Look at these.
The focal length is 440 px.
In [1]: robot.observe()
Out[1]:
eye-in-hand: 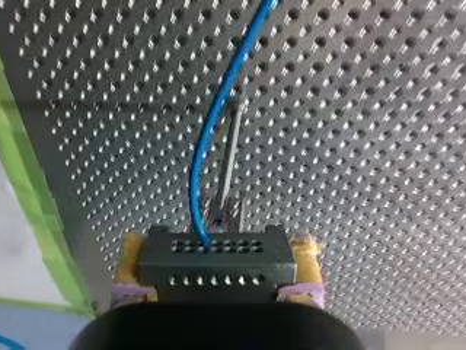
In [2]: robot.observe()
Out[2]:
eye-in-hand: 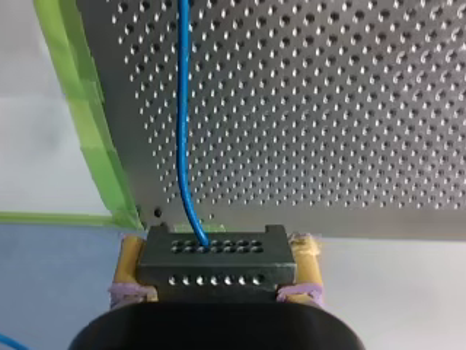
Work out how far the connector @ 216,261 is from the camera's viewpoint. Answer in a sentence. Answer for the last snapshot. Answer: The depth of the connector @ 216,261 is 11.0 centimeters.
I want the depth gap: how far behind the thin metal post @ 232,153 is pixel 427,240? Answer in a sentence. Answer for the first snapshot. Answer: Depth-wise, pixel 427,240 exceeds the thin metal post @ 232,153 by 12.6 centimeters.
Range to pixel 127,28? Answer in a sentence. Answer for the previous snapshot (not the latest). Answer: The camera is separated from pixel 127,28 by 32.4 centimeters.
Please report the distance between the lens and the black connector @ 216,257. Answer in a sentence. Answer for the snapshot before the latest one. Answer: From where the picture was taken, the black connector @ 216,257 is about 11.3 centimeters away.
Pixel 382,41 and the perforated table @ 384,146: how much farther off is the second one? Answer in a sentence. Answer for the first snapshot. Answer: Depth-wise, the perforated table @ 384,146 exceeds pixel 382,41 by 6.2 centimeters.
